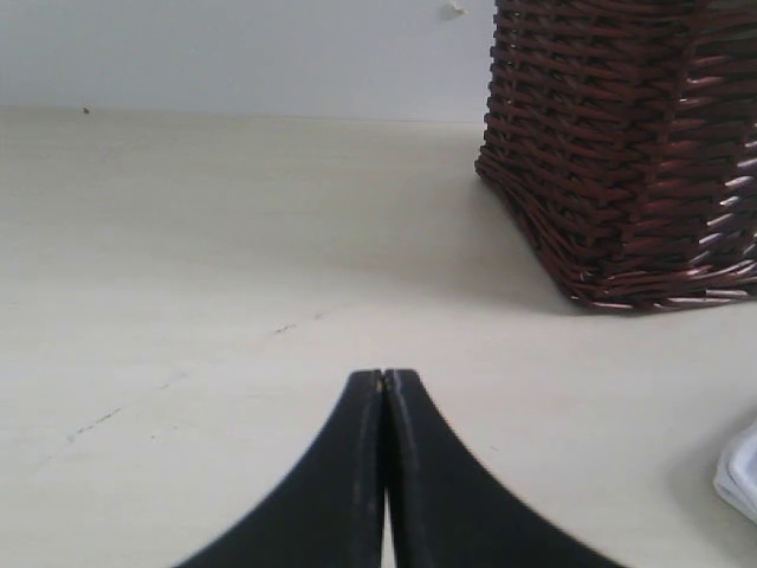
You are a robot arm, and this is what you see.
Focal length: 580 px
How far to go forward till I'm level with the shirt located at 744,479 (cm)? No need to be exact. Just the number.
15

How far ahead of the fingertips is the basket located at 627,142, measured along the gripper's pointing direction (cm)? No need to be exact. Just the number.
25

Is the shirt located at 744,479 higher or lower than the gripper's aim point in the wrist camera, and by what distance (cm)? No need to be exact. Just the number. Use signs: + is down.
+15

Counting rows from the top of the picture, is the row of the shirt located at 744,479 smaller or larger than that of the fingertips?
larger

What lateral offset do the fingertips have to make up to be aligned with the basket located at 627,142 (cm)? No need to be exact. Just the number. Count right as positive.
+15

